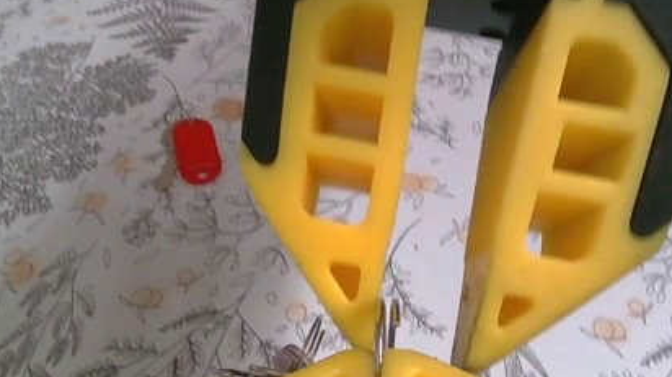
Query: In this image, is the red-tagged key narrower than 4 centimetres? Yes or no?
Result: yes
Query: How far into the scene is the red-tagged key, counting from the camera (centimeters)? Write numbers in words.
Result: thirty-four centimetres
